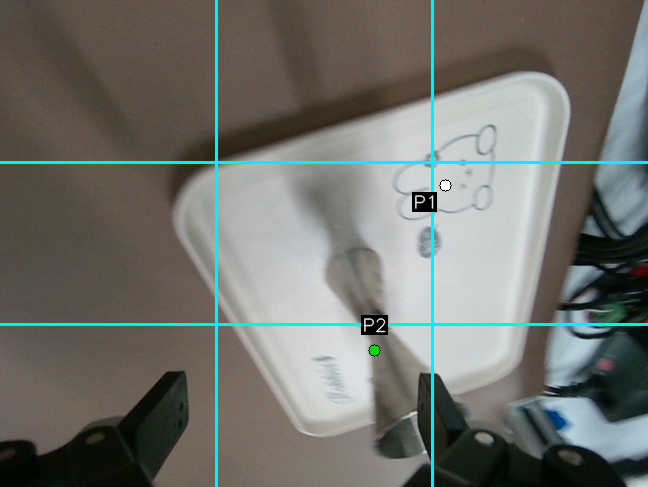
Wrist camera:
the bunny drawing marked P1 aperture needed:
6.5 cm
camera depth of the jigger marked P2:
21.1 cm
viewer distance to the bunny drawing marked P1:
23.8 cm
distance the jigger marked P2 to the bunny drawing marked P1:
10.7 cm
